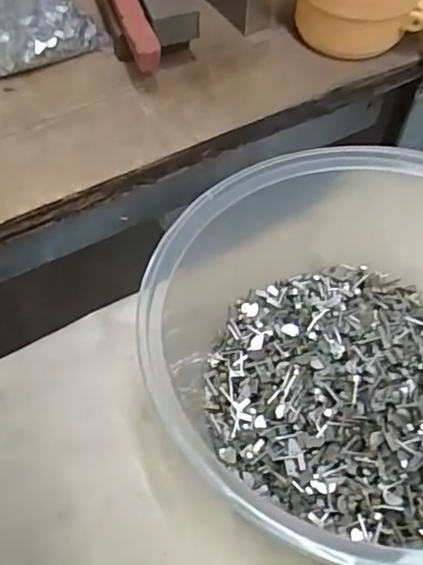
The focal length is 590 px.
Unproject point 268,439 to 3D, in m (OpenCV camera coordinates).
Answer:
(0.020, 0.056, 0.212)

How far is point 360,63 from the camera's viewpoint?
315mm

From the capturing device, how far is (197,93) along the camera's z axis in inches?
12.05

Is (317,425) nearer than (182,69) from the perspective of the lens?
Yes

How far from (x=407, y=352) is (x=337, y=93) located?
152mm

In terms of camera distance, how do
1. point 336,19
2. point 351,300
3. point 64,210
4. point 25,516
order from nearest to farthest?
point 25,516 → point 351,300 → point 64,210 → point 336,19

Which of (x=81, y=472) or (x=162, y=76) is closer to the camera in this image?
(x=81, y=472)

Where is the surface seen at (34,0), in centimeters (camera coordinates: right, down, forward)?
(-9.3, -14.8, 30.7)

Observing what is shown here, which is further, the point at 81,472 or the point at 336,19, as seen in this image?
the point at 336,19

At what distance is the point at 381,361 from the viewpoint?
0.686 feet

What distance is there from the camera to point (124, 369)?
244 mm

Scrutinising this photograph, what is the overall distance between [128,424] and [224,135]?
0.477 feet

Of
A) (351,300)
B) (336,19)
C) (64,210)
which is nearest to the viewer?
(351,300)

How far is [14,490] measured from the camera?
0.689ft

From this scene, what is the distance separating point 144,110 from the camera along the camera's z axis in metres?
0.298

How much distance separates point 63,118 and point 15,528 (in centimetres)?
19.4

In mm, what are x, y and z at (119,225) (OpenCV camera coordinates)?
(-52, -32, 327)

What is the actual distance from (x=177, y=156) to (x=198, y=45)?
0.075 metres

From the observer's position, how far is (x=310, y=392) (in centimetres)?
20.9

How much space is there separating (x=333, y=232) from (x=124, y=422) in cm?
15.8

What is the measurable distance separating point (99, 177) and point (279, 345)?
115 millimetres

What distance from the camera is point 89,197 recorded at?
271 millimetres

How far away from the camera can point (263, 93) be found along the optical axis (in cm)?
30.0
